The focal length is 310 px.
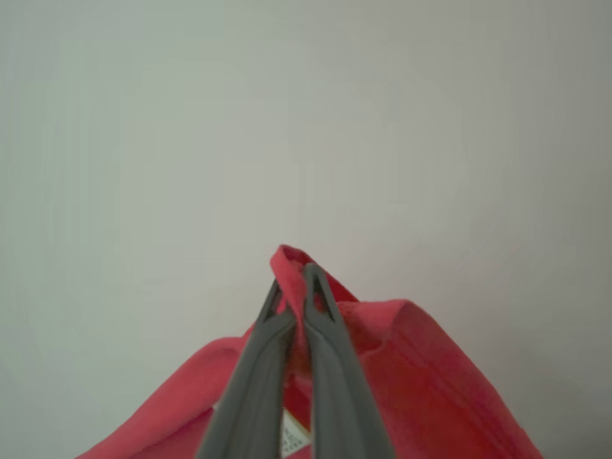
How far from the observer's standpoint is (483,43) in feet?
0.784

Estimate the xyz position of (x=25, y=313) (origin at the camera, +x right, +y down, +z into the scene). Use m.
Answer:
(-0.454, 0.136, 0.488)

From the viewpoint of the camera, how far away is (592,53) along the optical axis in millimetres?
223

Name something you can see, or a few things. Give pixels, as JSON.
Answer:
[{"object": "small white label", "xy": [294, 439]}]

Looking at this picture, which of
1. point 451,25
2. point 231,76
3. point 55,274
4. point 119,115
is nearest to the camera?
point 451,25

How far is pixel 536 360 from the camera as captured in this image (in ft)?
1.063

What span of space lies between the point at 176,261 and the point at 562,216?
0.442 metres

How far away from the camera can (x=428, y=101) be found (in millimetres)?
263

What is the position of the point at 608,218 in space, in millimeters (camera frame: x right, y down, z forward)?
(257, -9, 259)

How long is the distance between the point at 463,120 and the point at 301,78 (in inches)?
5.71

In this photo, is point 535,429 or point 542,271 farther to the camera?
point 535,429

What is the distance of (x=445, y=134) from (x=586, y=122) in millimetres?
105

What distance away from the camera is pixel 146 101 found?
349mm

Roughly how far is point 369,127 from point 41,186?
461 millimetres

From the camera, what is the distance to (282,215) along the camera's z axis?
1.121ft

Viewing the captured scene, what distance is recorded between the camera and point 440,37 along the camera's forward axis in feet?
0.803

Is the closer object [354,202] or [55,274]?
[354,202]

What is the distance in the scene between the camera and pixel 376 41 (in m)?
0.257
